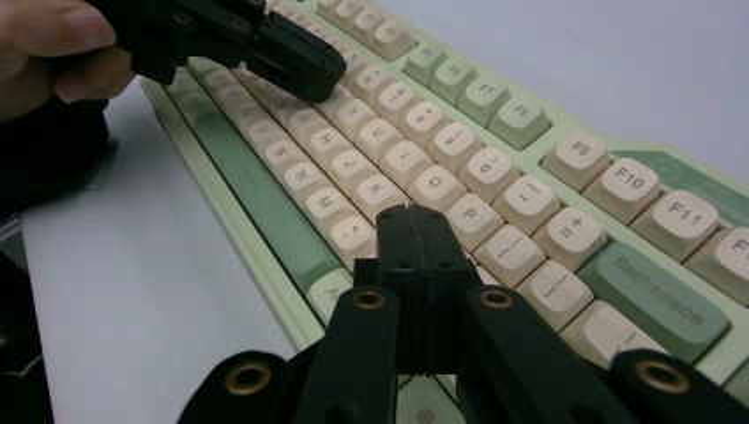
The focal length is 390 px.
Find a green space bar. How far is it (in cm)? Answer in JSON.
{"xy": [302, 251], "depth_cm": 14.6}
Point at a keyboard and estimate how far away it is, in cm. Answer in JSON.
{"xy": [599, 225], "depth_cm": 12.5}
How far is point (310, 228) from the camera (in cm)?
15.3
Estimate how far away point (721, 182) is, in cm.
13.2
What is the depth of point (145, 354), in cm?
16.1
